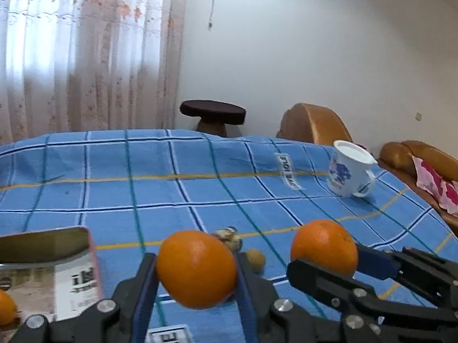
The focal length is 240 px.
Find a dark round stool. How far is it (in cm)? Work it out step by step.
Position in the image: (212, 114)
Edges: (179, 111), (243, 123)
Span in the image = √((243 − 179)² + (123 − 111)²) = 65 px
Physical span ≈ 57.6 cm
Distance from the camera = focal length × physical span ÷ span in the image = 240 × 57.6 ÷ 65 = 212.7 cm
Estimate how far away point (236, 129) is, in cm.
246.4
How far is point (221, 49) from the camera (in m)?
2.19
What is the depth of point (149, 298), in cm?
9.4
